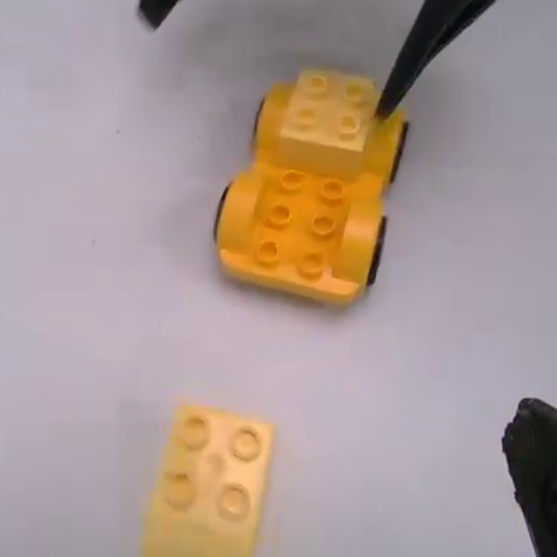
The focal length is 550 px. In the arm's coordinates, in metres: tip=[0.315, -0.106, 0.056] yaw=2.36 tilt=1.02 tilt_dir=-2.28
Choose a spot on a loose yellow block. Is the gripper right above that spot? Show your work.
Loose yellow block: at (208, 481)
Where the gripper would land: (280, 490)
Offset right in the image ≈ -0.018 m
Offset up in the image ≈ 0.000 m
Image right, in the arm's axes = (cos(yaw), sin(yaw)) = (cos(2.36), sin(2.36)) = (-0.710, 0.704)
Image up, in the arm's axes = (-sin(yaw), cos(yaw)) = (-0.704, -0.710)
Move = offset right · image right + offset up · image up = -0.018 · (-0.710, 0.704) + 0.000 · (-0.704, -0.710) = (0.013, -0.013) m
Target = tip + move = (0.315, -0.106) + (0.013, -0.013) = (0.328, -0.119) m
Length of the move = √(0.013² + (-0.013)²) = 0.018 m
Lined up (within 0.02 m)? 0.018 < 0.02, so yes
